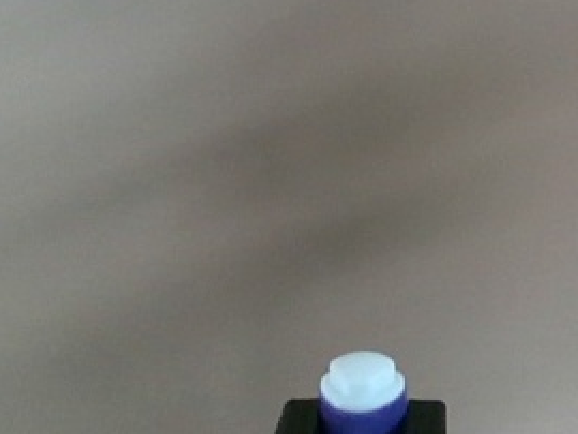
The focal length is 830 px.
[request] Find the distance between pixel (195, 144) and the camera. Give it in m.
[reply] Approx. 0.321 m.
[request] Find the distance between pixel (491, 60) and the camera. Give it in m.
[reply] Approx. 0.313 m.
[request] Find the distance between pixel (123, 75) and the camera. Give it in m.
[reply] Approx. 0.308 m.
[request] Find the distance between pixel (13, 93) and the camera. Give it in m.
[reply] Approx. 0.309 m.
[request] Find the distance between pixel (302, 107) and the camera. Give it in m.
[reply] Approx. 0.317 m.
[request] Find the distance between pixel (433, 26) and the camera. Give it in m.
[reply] Approx. 0.306 m.
